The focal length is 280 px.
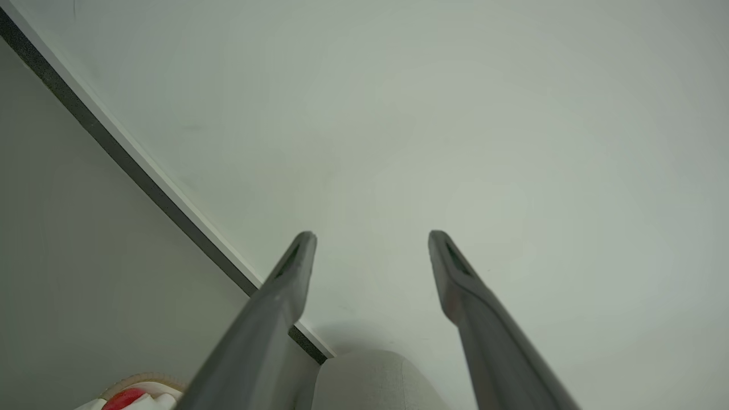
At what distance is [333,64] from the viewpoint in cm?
46.8

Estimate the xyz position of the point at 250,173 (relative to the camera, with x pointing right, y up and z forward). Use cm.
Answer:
(-23.6, 8.9, 57.2)

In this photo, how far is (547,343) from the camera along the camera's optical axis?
832mm

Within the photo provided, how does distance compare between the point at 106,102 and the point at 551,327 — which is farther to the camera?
the point at 551,327

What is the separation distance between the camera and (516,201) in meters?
0.60

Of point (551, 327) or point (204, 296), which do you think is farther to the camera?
point (551, 327)

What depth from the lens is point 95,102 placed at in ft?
1.61

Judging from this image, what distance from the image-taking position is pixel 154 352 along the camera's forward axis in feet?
1.58

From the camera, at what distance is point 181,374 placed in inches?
19.87

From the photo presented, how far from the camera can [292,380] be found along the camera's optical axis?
75.0 cm

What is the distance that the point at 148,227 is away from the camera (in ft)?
1.87

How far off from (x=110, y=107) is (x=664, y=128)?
3.491ft

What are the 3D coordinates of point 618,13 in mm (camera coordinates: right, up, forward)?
(409, 329, 419)

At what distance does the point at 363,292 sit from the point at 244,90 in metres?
0.54

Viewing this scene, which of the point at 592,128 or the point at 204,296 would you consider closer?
the point at 592,128

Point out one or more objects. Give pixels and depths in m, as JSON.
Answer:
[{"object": "wall", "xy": [455, 114], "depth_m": 0.507}]

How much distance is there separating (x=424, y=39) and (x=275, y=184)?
0.39 metres

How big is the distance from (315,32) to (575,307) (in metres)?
0.92
